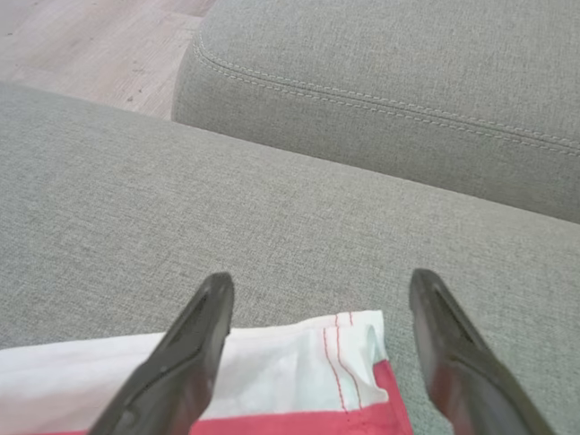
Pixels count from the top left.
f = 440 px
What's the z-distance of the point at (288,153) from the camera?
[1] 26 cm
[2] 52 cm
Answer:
1
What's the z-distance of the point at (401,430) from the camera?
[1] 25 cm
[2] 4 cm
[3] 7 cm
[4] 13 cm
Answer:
4
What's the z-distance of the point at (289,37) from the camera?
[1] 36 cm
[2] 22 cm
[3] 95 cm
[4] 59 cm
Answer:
1
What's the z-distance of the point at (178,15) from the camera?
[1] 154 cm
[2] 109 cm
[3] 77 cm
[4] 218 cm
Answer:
2
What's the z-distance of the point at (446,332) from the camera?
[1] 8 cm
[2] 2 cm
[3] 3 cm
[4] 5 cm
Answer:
1
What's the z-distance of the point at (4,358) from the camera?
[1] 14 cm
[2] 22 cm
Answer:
1
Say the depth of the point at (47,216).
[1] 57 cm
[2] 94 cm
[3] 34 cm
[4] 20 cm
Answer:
4
